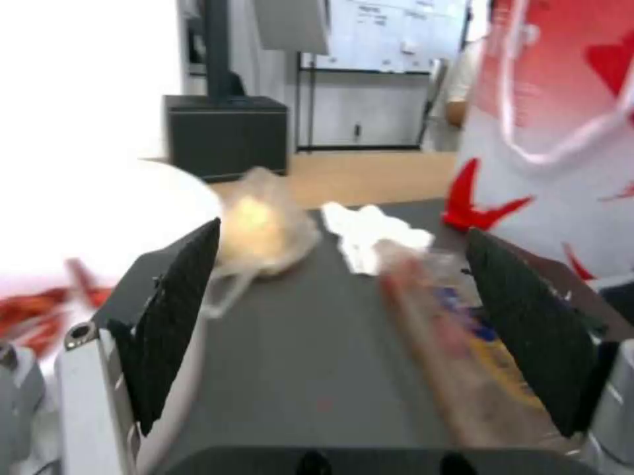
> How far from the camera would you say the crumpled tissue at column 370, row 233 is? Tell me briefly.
Roughly 15.0 inches.
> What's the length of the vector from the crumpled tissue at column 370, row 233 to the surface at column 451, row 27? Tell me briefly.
roughly 128.1 inches
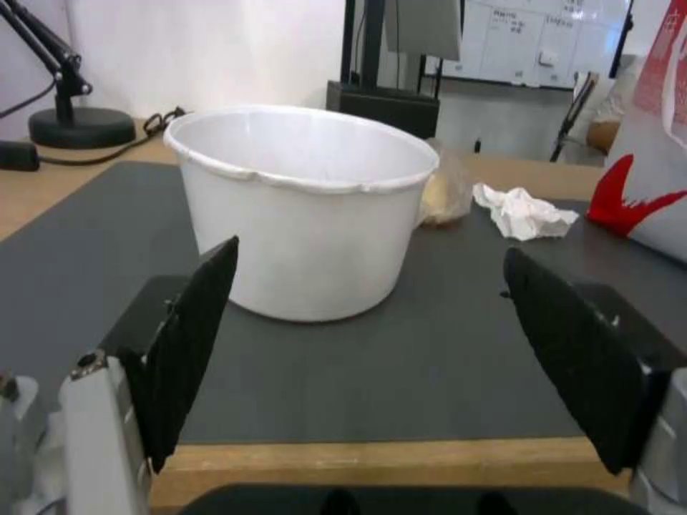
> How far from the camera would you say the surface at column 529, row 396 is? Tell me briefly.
Roughly 9.4 inches.
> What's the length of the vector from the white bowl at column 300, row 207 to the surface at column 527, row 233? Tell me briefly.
roughly 13.6 inches
